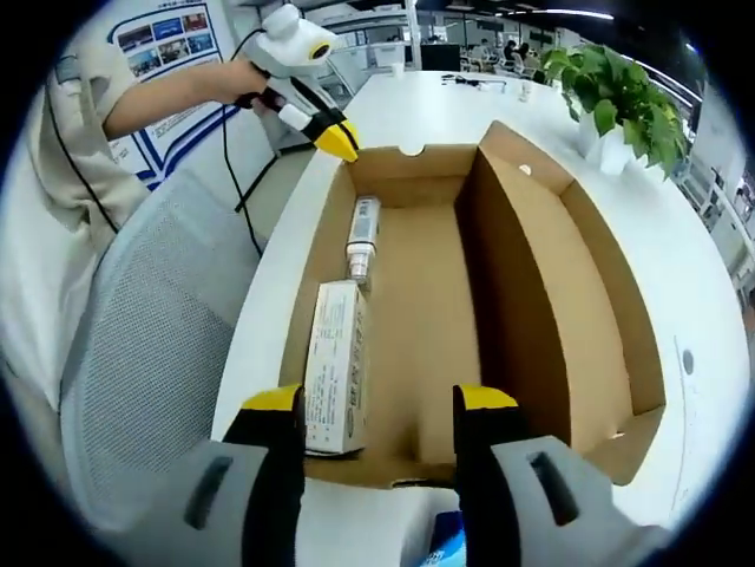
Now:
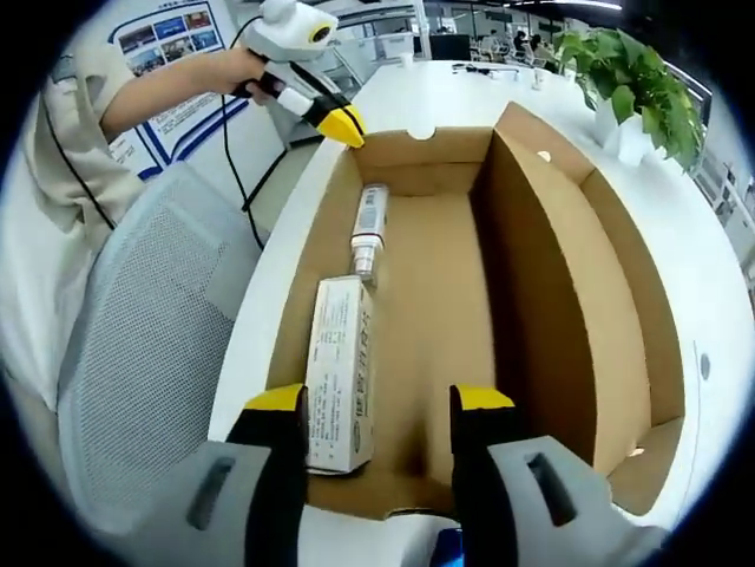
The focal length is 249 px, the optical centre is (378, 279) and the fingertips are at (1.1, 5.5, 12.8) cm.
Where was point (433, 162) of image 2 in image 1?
[422, 176]
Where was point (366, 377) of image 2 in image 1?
[360, 370]
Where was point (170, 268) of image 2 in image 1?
[172, 271]
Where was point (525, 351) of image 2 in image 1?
[506, 348]
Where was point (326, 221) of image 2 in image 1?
[325, 231]
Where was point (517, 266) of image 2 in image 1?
[497, 271]
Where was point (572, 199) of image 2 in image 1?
[551, 208]
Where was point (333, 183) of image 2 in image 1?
[331, 196]
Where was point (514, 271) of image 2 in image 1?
[495, 276]
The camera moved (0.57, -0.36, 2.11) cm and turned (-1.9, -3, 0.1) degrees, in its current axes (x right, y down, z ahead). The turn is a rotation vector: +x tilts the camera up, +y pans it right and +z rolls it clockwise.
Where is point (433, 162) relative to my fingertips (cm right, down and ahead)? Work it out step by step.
Same point in image 1: (422, 176)
Lens distortion: small
With the camera's turn undone = (422, 176) rotated by (1.9, 3, -0.1) degrees = (436, 165)
Parallax in x = 436 - 433 = 3 px, too small to triangulate
Estimated depth ~ 24.0 cm
Right of the camera ~ 5.9 cm
Down from the camera ~ -12.5 cm
From the fingertips = (right, down, depth) - fingertips = (5.9, -12.5, 24.0) - (1.1, 5.5, 12.8) = (4.8, -18.0, 11.2) cm
Between the fingers? no
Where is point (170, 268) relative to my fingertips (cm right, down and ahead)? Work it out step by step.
Same point in image 1: (172, 271)
Lens distortion: too large to triangulate
Estimated depth ~ 20.8 cm
Right of the camera ~ -23.5 cm
Down from the camera ~ -1.2 cm
From the fingertips = (right, down, depth) - fingertips = (-23.5, -1.2, 20.8) - (1.1, 5.5, 12.8) = (-24.6, -6.7, 8.0) cm
Between the fingers? no
